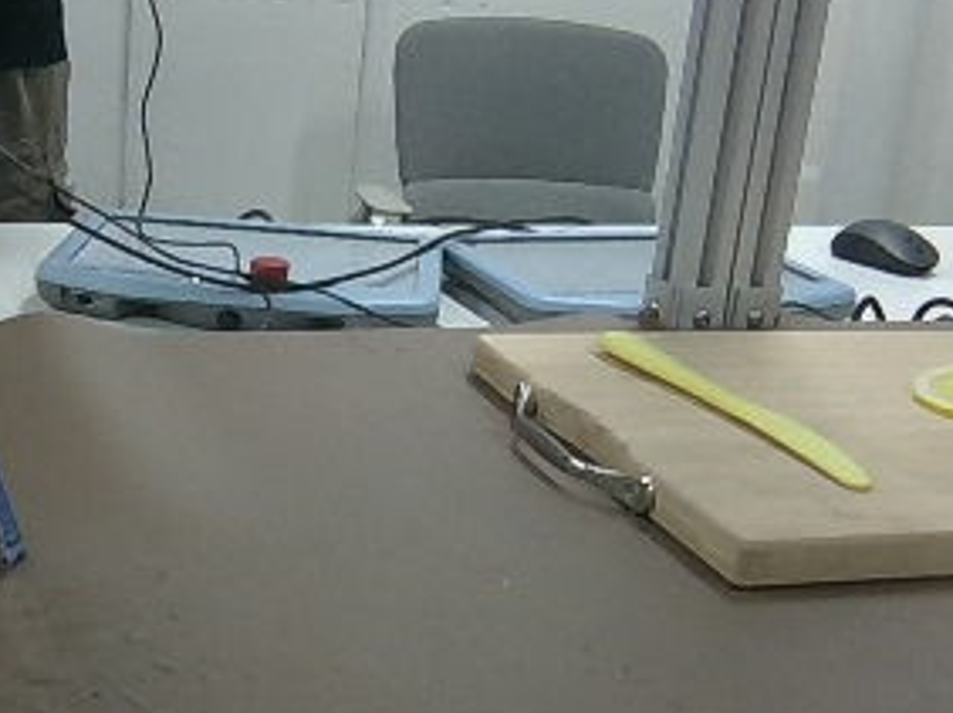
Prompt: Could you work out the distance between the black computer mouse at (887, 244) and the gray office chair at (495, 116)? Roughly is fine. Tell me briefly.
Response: That's roughly 1001 mm.

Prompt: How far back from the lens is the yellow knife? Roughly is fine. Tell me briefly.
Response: Estimated at 697 mm.

